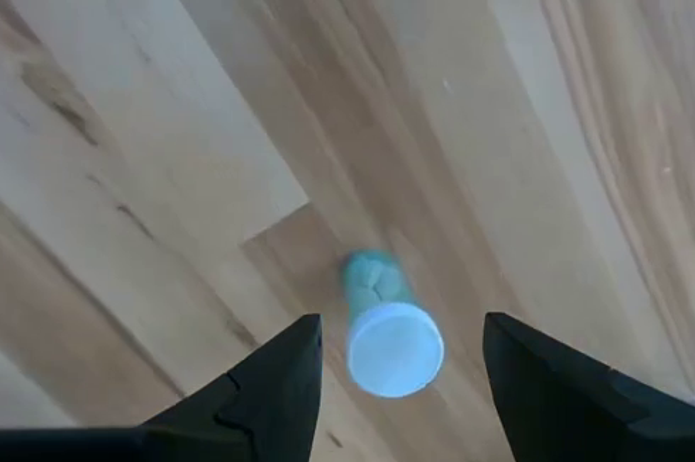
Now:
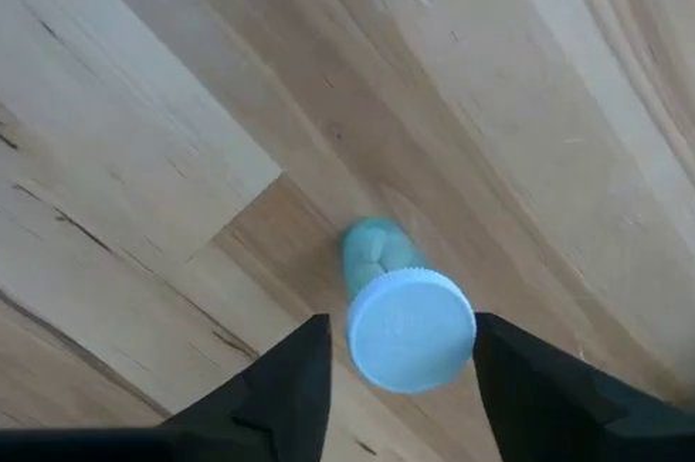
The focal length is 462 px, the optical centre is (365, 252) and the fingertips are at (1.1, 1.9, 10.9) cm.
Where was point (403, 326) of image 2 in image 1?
[393, 346]
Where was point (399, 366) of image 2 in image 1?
[381, 376]
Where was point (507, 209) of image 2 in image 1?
[486, 260]
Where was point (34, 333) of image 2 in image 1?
[80, 301]
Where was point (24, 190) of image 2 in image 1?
[96, 181]
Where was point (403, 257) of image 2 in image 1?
[395, 288]
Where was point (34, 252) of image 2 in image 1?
[93, 233]
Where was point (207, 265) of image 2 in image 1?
[232, 265]
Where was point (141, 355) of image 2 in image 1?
[162, 331]
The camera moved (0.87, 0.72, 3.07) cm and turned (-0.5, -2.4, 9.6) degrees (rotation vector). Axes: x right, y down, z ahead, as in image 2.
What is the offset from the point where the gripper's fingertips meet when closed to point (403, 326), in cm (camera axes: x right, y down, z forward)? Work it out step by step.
In image 1: (393, 346)
Lens distortion: small
With the camera's turn undone = (393, 346) rotated by (0.5, 2.4, -9.6) degrees = (427, 335)
Parallax in x = 427 - 403 = 24 px
Pixels from centre = 427 - 365 = 62 px
Depth = (focal length · move right - pixels from centre · move ahead) / parallax = (462 · 0.87 - 62 · 3.07) / 24 = (401.94 - 190.34) / 24 = 211.6 / 24 = 8.8 cm
Right of the camera = (x - centre x) · depth / focal length = (403 - 365) · 8.8 / 462 = 0.7 cm
Down from the camera = (y - centre y) · depth / focal length = (326 - 252) · 8.8 / 462 = 1.4 cm
From the fingertips = (right, down, depth) - fingertips = (0.7, 1.4, 8.8) - (1.1, 1.9, 10.9) = (-0.4, -0.5, -2.1) cm
Between the fingers? maybe
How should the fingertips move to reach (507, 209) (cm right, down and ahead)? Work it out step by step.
In image 1: (486, 260)
Lens distortion: small
With the camera's turn undone = (486, 260) rotated by (0.5, 2.4, -9.6) degrees = (506, 234)
Parallax in y = 234 - 209 = 25 px
Pixels from centre = 234 - 252 = -18 px
Depth = (focal length · move down - pixels from centre · move ahead) / parallax = (462 · 0.72 - (-18) · 3.07) / 25 = (332.64 - (-55.26)) / 25 = 387.9 / 25 = 15.5 cm
Right of the camera = (x - centre x) · depth / focal length = (507 - 365) · 15.5 / 462 = 4.8 cm
Down from the camera = (y - centre y) · depth / focal length = (209 - 252) · 15.5 / 462 = -1.4 cm
From the fingertips = (right, down, depth) - fingertips = (4.8, -1.4, 15.5) - (1.1, 1.9, 10.9) = (3.7, -3.3, 4.6) cm
Between the fingers? no
